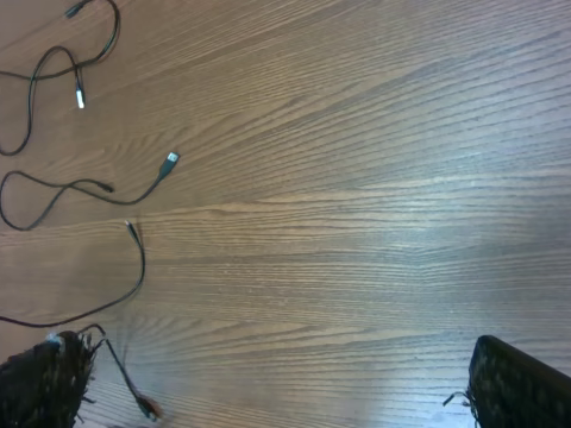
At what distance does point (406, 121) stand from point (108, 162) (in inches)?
19.01

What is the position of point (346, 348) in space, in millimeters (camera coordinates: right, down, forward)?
(73, 161, 460)

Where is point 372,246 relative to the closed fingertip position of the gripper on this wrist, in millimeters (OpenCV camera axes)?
(100, 3, 344)

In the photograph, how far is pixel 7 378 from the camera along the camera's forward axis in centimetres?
6.8

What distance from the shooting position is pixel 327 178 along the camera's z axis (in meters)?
0.461

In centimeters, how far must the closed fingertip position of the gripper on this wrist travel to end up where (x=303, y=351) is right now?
41.7

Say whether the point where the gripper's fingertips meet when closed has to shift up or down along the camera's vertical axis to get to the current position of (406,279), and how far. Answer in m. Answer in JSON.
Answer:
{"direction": "down", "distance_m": 0.038}

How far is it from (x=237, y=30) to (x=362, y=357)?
445 mm

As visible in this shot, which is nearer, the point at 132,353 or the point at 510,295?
the point at 510,295

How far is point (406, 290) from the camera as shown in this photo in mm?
424

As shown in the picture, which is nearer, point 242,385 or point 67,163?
point 242,385

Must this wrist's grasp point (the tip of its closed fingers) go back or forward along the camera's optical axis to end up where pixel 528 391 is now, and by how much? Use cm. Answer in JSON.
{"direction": "back", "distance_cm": 2.0}

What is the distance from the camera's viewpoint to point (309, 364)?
0.484 metres

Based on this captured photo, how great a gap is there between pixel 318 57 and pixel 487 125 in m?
0.205

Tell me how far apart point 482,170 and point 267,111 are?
0.263 metres

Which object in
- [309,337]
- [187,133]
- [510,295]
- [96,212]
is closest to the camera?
[510,295]

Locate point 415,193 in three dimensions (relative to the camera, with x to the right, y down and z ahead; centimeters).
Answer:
(14.0, -2.2, 41.4)

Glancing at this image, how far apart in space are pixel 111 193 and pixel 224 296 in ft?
0.900

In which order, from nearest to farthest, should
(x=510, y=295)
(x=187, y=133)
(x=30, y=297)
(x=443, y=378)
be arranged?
(x=510, y=295) < (x=443, y=378) < (x=187, y=133) < (x=30, y=297)

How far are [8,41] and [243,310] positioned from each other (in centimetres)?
72.9

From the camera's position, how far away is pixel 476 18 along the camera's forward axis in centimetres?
37.9

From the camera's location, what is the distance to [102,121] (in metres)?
0.646

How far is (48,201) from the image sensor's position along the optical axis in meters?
0.730

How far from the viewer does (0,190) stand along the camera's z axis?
80.8 centimetres

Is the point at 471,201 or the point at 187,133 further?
the point at 187,133

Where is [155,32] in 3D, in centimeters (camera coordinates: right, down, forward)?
(-19.8, -27.6, 58.2)

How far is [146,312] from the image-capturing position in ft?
2.021
